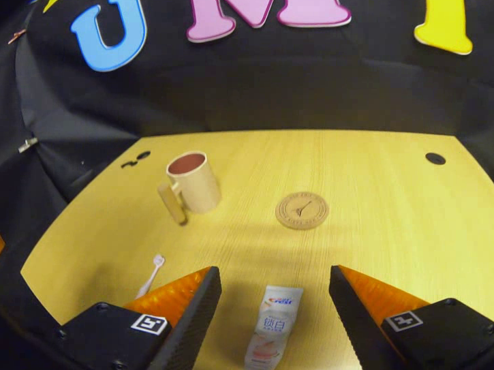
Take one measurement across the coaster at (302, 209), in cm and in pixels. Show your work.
Actual size ≈ 9.1 cm
Opposite edges: (275, 210), (328, 210)
Size in the image = 328 - 275 = 53 px
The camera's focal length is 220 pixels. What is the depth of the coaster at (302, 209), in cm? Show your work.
Distance from the camera = focal length · actual size / size in the image = 220 · 9.1 / 53 = 37.8 cm
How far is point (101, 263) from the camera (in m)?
0.303
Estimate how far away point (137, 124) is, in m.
0.650
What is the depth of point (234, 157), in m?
0.550
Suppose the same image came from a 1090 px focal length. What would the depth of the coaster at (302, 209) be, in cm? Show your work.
Distance from the camera = focal length · actual size / size in the image = 1090 · 9.1 / 53 = 187.2 cm
